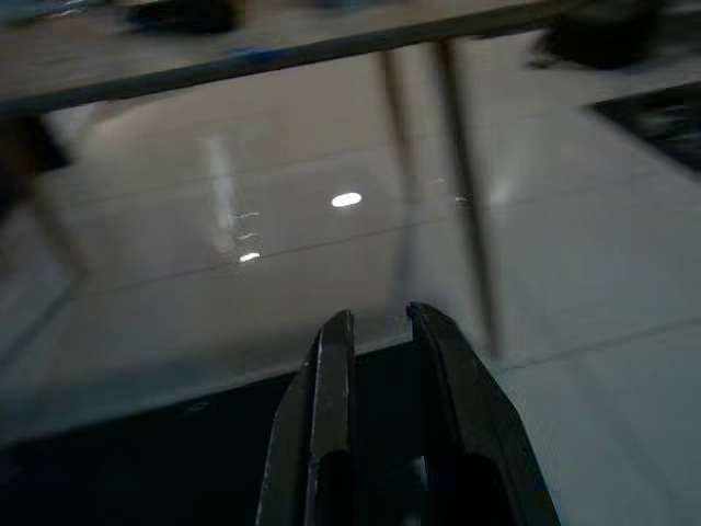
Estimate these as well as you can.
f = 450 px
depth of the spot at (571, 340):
39.9 in.
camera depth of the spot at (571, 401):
35.6 in.
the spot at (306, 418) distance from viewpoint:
2.9 in.
